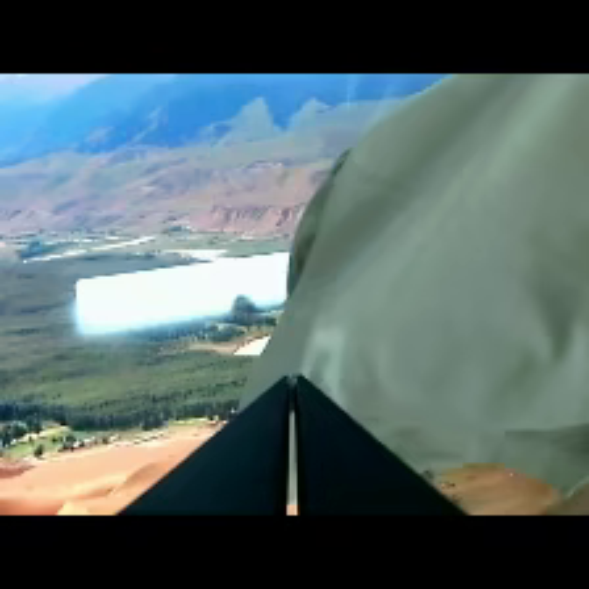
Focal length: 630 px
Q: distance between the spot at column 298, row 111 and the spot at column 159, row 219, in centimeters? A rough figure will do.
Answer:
24 centimeters.
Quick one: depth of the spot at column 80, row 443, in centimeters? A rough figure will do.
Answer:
57 centimeters.
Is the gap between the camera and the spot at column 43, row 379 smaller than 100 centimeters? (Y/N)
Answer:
Y.
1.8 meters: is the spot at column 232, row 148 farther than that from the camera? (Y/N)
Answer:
N.
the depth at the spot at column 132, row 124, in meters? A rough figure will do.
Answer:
0.70 meters.
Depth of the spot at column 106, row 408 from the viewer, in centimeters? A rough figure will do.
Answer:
59 centimeters.
